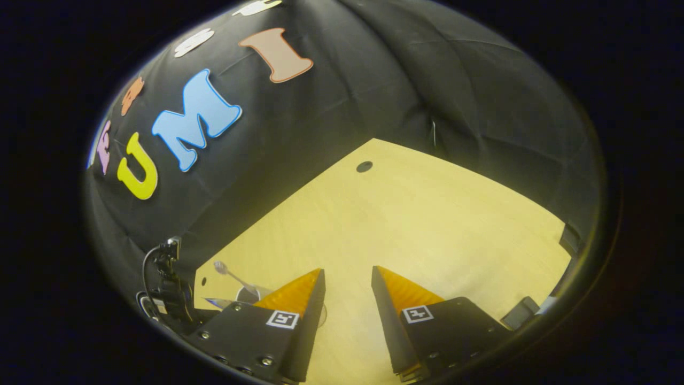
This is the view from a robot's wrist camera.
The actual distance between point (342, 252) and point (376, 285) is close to 201mm.
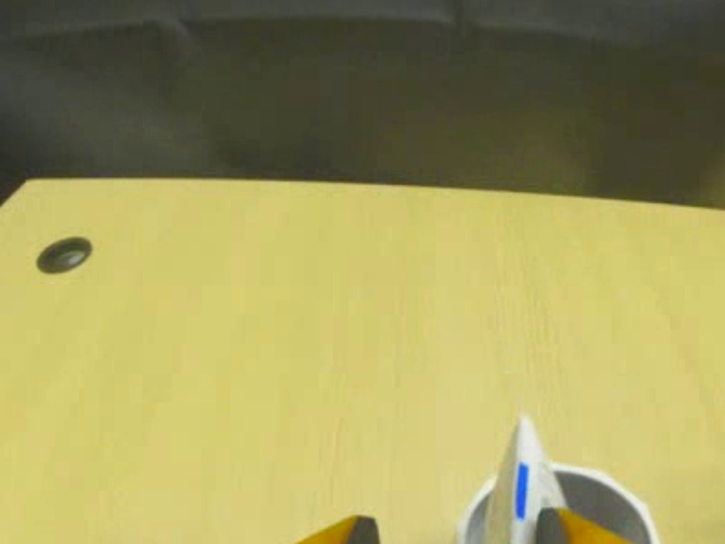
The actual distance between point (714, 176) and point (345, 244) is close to 438mm.
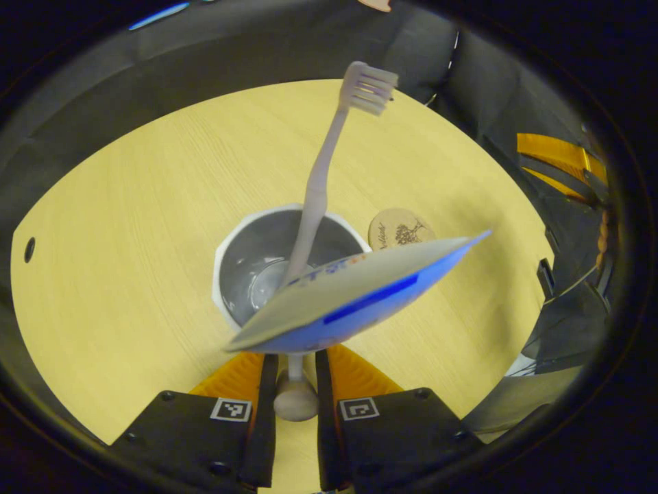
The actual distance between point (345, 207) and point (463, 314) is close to 216mm.
